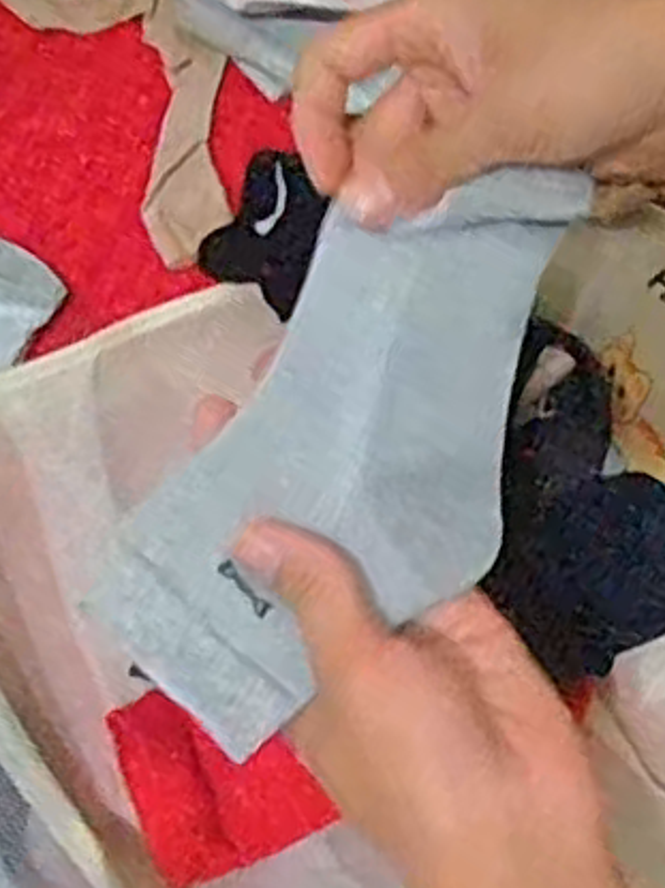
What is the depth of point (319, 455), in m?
0.377
